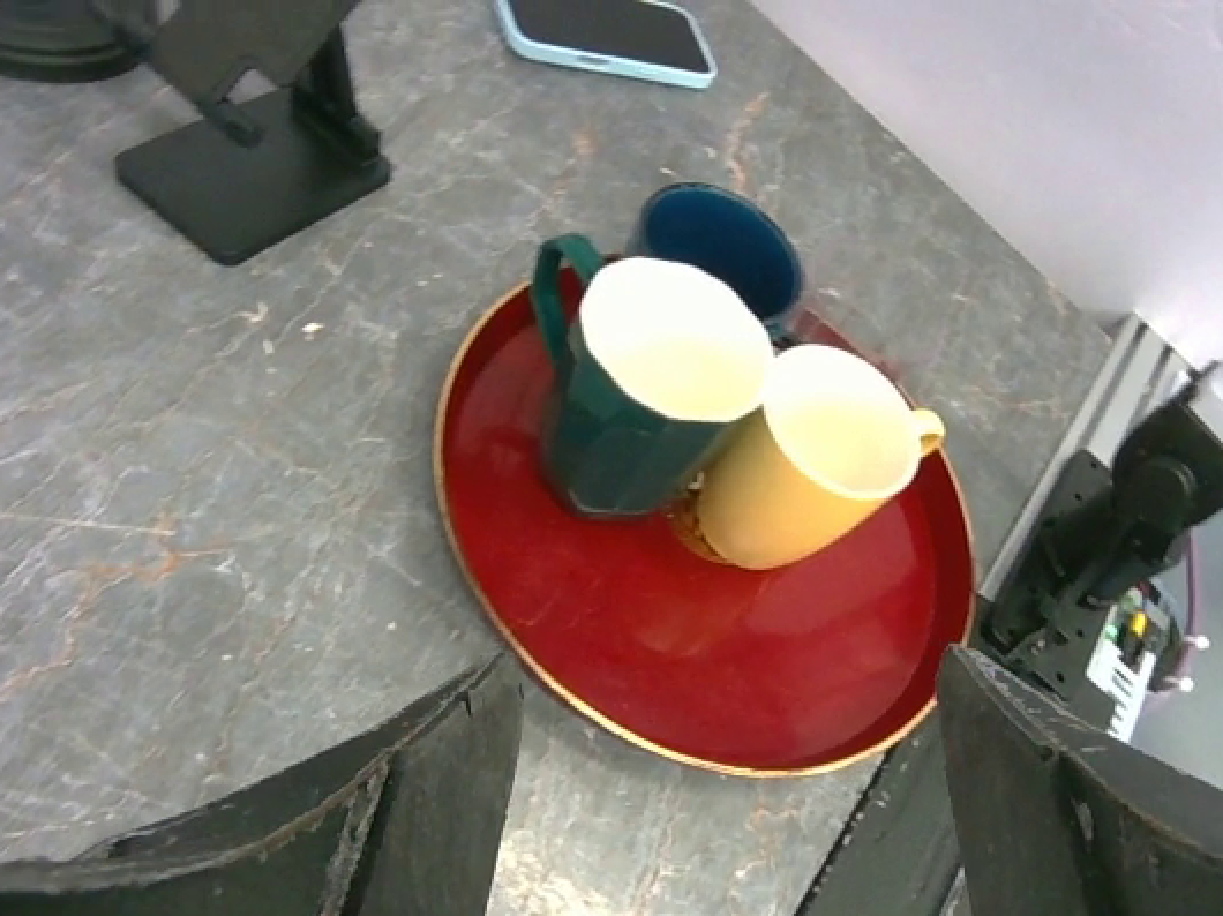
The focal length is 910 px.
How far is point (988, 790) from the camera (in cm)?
12.0
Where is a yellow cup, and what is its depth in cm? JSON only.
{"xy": [831, 444], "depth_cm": 39.7}
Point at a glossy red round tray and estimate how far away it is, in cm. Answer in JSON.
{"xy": [797, 667], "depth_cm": 46.2}
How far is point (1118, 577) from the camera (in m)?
0.539
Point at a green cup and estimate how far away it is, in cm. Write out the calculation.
Pixel: (663, 363)
Opposite edges: (647, 259), (663, 505)
Apparent span = sqrt((663 - 647)^2 + (505 - 259)^2) = 247 px
Physical span: about 10.7 cm
Depth = focal length * physical span / apparent span = 910 * 10.7 / 247 = 39.4 cm
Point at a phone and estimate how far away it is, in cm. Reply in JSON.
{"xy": [642, 40], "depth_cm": 62.2}
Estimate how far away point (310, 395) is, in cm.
41.3
